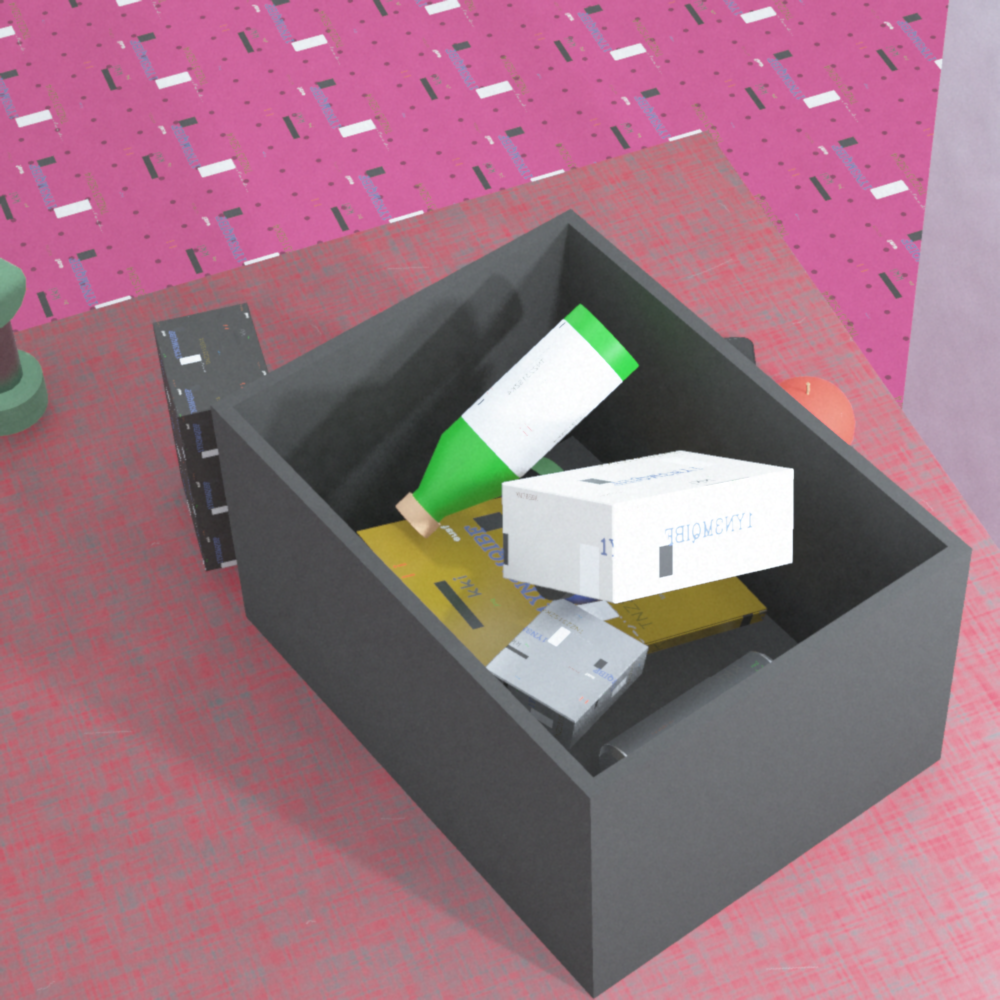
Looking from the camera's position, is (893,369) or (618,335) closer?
(618,335)

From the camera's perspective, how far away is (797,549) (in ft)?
5.896

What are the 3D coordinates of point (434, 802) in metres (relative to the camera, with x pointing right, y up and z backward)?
(-0.043, -0.200, -1.754)

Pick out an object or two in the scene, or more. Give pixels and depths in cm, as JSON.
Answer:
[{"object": "box", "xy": [646, 525], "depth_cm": 158.1}]

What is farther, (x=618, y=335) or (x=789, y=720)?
(x=618, y=335)

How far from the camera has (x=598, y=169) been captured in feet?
7.240

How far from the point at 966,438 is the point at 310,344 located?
72.4 centimetres

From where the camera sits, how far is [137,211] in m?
3.175

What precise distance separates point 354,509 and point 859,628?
1.425 ft

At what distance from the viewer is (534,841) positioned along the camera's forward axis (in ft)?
5.352

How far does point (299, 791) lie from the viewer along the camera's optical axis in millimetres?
1798

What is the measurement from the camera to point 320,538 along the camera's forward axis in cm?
168.5

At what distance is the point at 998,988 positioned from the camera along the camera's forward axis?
167.9cm

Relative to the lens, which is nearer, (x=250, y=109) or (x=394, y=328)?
(x=394, y=328)

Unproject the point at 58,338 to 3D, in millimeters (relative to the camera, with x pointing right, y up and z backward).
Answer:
(-349, 128, -2096)

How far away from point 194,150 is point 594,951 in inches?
71.03

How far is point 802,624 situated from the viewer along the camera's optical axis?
1.844 m

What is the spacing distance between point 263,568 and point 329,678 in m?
0.088
